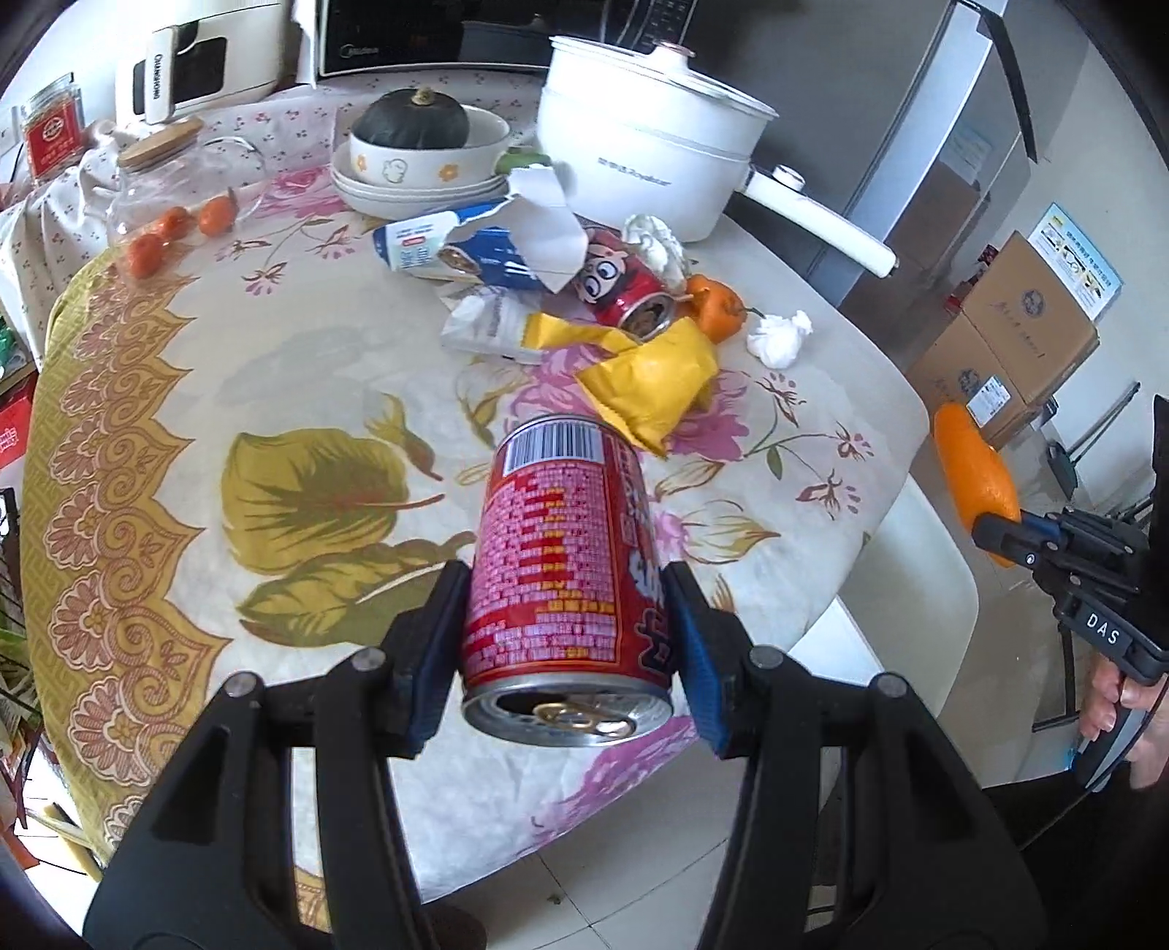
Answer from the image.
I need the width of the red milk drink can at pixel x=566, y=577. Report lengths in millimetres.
45 millimetres

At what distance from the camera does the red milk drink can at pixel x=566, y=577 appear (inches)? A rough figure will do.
4 inches

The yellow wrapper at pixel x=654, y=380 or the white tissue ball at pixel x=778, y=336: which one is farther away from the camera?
the white tissue ball

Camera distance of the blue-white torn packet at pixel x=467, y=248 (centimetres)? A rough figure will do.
23 centimetres

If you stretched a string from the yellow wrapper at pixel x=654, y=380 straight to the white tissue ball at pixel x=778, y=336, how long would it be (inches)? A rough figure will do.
6 inches

